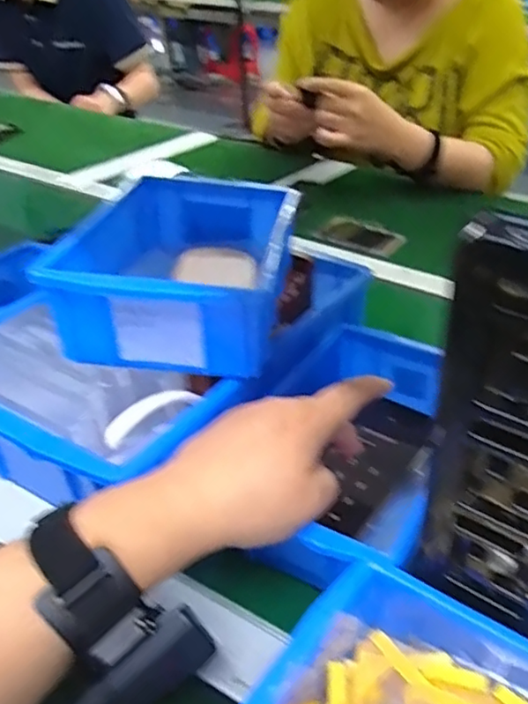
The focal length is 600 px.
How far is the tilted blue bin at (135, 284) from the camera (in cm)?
42.0
